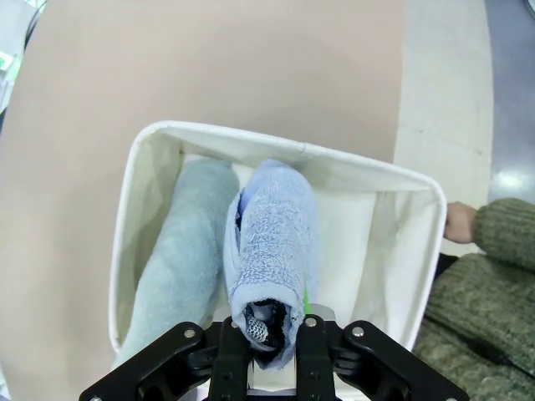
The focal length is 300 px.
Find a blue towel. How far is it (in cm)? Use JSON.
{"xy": [175, 291], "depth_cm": 22.7}
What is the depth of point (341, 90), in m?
0.375
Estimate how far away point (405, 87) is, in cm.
127.8
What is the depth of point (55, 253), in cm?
35.4
